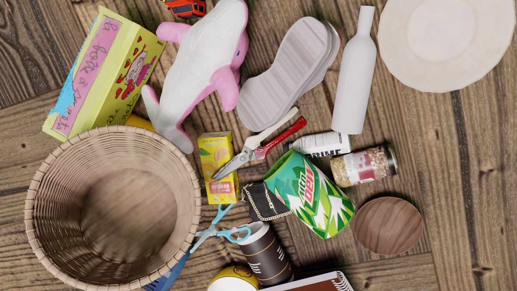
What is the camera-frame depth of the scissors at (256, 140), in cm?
66.0
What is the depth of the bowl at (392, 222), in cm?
67.6
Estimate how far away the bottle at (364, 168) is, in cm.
63.8
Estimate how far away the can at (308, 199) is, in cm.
62.3
